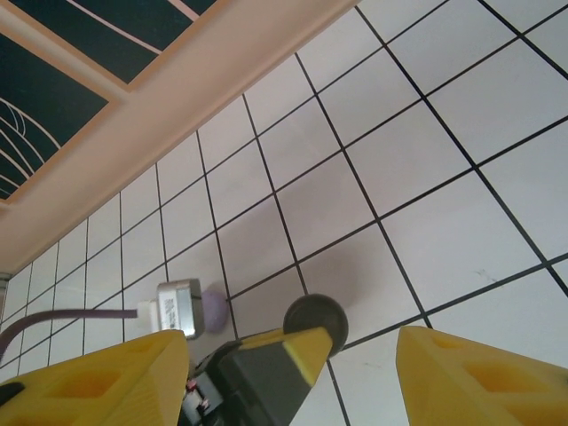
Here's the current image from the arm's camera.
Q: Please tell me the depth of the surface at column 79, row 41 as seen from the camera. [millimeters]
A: about 454 millimeters
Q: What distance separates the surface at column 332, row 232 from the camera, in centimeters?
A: about 37.5 centimeters
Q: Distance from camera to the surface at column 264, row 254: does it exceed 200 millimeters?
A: yes
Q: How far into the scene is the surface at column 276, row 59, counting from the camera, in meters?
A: about 0.524 meters
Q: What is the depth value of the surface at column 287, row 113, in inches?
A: about 18.6 inches
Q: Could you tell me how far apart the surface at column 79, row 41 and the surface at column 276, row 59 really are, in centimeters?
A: about 26.6 centimeters
